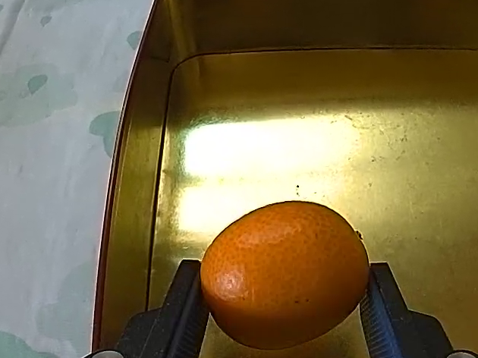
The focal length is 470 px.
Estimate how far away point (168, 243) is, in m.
0.16
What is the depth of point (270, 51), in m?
0.22
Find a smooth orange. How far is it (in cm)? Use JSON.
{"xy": [286, 270], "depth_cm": 9.9}
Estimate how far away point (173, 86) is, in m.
0.21
